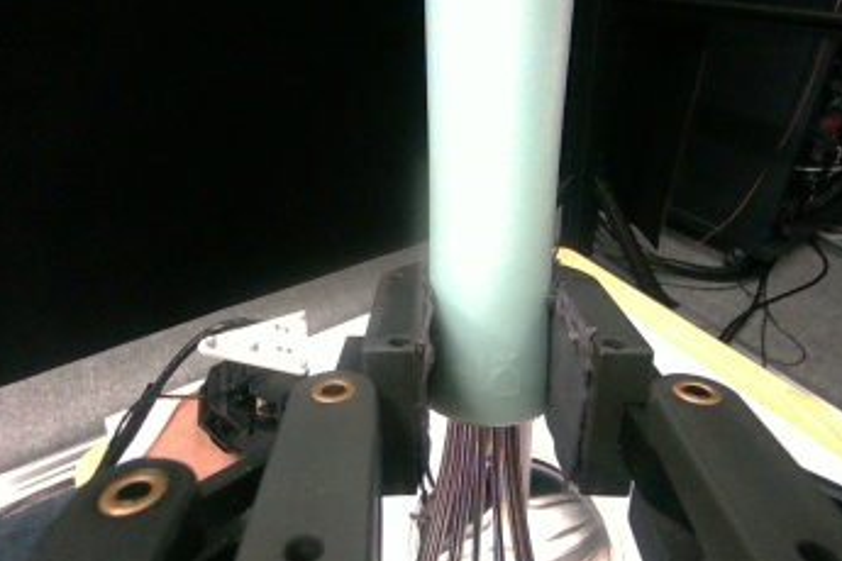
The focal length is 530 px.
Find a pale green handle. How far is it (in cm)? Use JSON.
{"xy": [499, 32], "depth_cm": 8.1}
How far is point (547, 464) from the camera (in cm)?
41.8
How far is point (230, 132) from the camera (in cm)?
119.1
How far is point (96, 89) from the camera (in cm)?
101.6
